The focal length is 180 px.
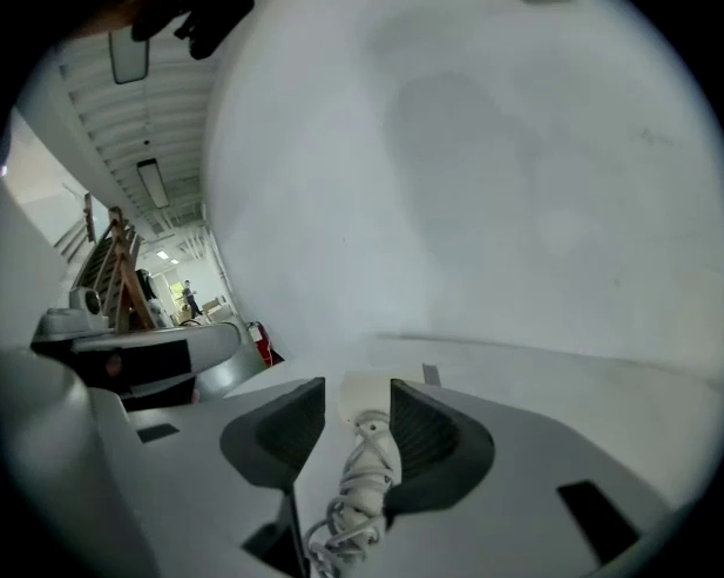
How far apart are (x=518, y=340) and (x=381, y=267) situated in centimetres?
28.9

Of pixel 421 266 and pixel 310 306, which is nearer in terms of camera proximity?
pixel 421 266

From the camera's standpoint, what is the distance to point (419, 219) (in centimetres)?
28.0

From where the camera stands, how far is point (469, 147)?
184mm

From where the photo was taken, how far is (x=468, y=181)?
0.206m

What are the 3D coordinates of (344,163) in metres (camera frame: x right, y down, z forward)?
(-0.037, -0.264, 0.327)

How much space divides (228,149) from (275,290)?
0.927m

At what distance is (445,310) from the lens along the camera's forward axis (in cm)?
30.9

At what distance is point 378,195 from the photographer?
1.018 ft

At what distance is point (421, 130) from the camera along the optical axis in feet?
0.697

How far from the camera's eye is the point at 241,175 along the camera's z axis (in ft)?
2.358

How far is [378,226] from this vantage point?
1.114 feet

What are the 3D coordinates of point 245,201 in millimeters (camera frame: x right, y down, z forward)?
(-613, -465, 785)

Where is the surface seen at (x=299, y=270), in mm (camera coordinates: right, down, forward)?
(-230, -70, 636)

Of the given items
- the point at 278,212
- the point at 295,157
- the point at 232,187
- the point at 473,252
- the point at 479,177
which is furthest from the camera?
the point at 232,187

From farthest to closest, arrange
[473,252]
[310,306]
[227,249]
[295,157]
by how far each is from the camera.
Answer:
[227,249] → [310,306] → [295,157] → [473,252]

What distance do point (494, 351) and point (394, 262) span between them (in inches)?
9.65

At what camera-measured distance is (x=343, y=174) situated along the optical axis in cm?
34.1

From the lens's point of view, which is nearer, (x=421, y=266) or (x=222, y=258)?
(x=421, y=266)

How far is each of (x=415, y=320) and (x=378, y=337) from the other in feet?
0.468

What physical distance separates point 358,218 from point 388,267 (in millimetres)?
125

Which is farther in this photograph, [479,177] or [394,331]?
[394,331]

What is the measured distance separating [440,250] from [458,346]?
18.2 centimetres
